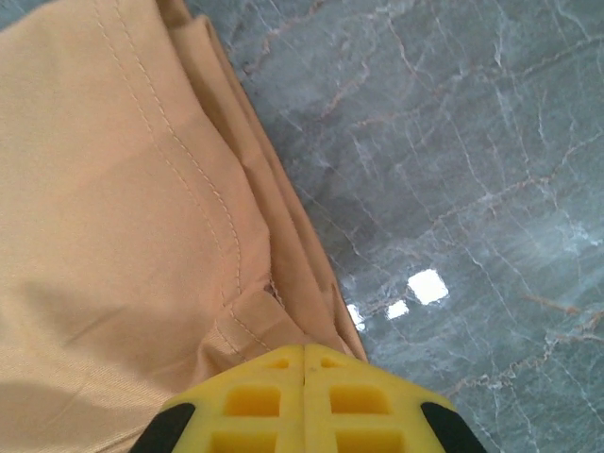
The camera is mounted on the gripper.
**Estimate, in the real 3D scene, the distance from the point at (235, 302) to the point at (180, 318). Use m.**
0.022 meters.

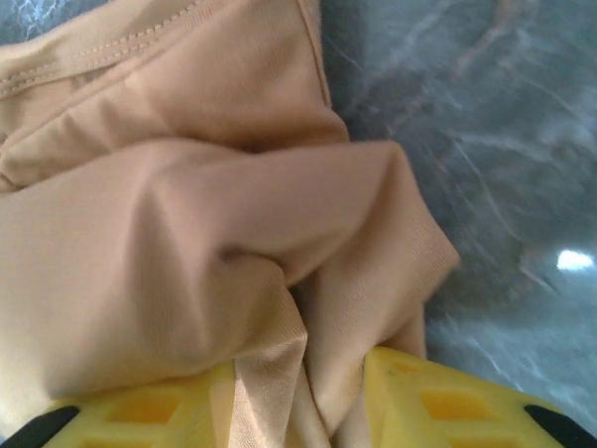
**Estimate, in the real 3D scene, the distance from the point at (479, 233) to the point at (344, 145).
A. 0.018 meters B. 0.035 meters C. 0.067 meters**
B.

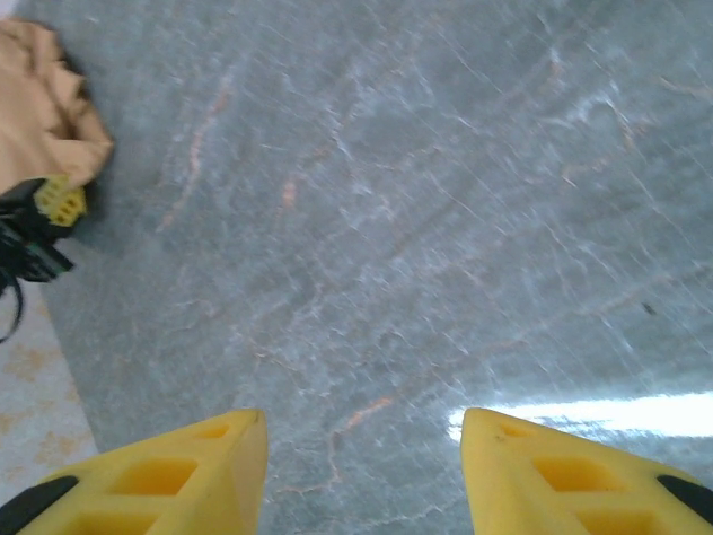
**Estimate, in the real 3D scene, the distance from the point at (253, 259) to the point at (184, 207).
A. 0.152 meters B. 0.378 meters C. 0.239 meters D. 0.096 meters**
D.

